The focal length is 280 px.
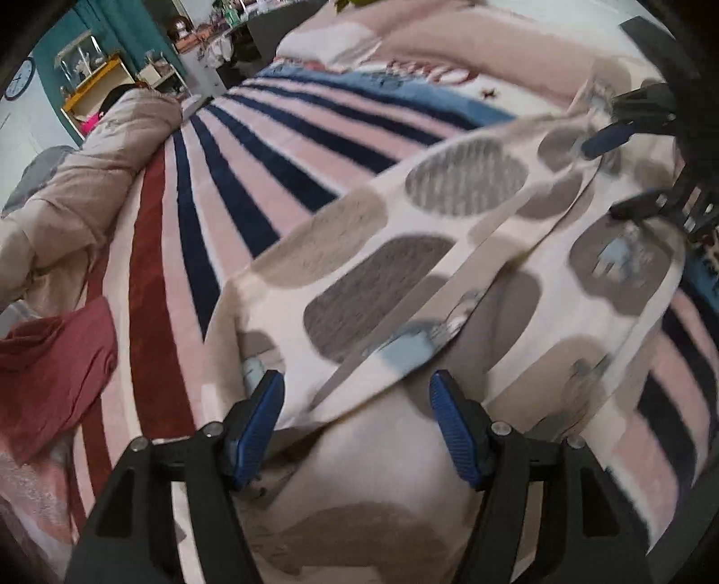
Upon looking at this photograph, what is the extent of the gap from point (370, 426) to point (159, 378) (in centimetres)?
19.3

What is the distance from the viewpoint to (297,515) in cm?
11.7

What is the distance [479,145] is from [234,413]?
0.969 ft

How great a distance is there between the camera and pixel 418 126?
0.907ft

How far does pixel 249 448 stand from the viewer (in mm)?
71

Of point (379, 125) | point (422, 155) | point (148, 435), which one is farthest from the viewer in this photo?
point (379, 125)

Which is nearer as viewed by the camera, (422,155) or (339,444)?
(339,444)

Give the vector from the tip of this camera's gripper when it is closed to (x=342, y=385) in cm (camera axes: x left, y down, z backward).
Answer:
(0.8, 1.1, -1.8)

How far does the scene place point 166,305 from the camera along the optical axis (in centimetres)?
23.7

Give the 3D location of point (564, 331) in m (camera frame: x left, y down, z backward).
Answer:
(-0.117, 0.016, -0.123)

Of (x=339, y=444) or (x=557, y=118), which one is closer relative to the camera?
(x=339, y=444)

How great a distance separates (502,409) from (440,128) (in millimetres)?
296

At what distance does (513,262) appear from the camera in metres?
0.15

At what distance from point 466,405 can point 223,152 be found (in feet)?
1.65

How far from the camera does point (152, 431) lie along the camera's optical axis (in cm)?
16.9

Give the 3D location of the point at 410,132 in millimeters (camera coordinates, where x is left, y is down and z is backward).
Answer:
(-61, -196, -271)

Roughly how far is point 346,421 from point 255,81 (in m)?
1.03

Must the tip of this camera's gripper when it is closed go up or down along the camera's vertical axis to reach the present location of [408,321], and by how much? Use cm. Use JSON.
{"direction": "up", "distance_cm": 2.4}

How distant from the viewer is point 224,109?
1.913 feet

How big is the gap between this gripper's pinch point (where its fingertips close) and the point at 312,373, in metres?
0.04

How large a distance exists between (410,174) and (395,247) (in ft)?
0.28

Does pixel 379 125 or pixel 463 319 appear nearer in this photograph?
pixel 463 319

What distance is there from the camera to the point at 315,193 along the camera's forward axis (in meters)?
0.25

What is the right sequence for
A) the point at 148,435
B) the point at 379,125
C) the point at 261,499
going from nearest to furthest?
1. the point at 261,499
2. the point at 148,435
3. the point at 379,125

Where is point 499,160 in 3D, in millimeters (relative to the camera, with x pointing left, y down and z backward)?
(-136, -135, -212)

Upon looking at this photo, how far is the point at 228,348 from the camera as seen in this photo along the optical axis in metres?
0.17

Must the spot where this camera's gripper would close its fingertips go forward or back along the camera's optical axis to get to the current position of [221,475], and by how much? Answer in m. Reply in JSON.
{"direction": "back", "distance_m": 0.074}
